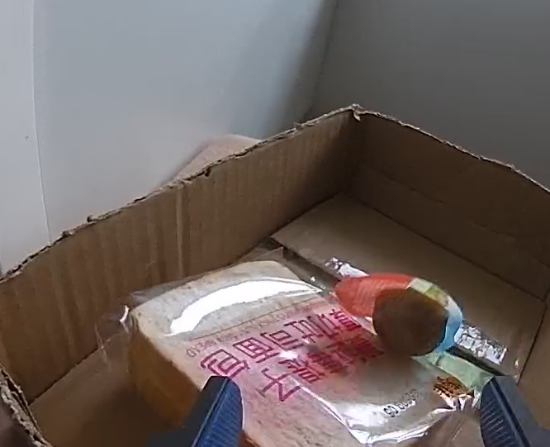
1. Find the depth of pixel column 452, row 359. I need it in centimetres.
Approximately 21.8 cm.
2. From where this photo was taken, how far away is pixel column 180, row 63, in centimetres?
Approximately 30.7 cm.
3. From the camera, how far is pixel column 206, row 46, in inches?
Approximately 13.3 in.
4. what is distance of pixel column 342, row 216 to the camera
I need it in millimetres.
Approximately 307 mm.
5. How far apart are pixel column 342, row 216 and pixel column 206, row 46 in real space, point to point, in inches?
Approximately 6.0 in.
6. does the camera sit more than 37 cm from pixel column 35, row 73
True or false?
False.
